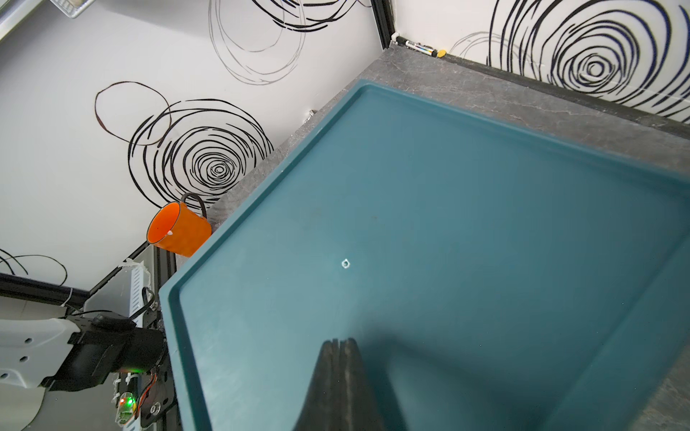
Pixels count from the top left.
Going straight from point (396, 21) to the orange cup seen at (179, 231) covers 66.9 centimetres.
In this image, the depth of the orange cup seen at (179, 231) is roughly 47.0 centimetres.
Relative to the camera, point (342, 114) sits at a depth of 17.0 centimetres.
